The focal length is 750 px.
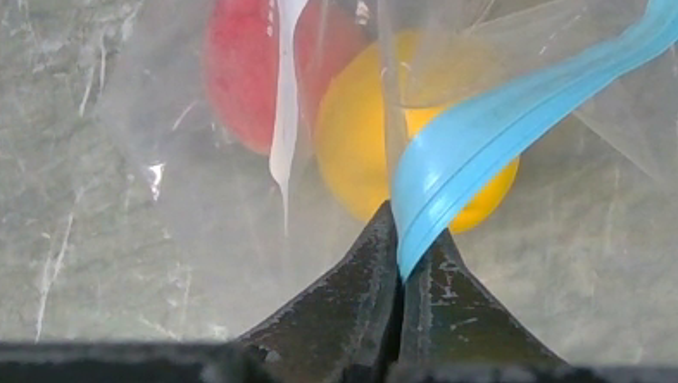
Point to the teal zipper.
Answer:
(578, 81)

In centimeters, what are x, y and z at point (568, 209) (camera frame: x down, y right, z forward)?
(0.9, 11.3, 35.5)

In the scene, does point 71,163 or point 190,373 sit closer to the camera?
point 190,373

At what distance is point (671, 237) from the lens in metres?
0.350

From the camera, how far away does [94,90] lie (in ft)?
1.245

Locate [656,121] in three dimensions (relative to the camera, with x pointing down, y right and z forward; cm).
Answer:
(-3.3, 15.4, 34.2)

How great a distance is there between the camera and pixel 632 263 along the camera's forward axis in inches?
13.95

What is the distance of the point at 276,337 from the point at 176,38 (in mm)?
306

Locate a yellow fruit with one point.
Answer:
(392, 145)

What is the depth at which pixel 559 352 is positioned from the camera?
1.202 feet

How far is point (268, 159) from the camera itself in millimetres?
368

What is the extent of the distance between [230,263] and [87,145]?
0.297ft

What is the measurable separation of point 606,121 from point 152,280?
237mm

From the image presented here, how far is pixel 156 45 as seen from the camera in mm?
372

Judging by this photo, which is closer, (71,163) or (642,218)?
(642,218)

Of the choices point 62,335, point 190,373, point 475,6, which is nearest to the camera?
point 190,373

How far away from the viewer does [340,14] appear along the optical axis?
1.104ft

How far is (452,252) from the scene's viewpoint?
0.374 ft

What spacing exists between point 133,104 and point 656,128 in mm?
255
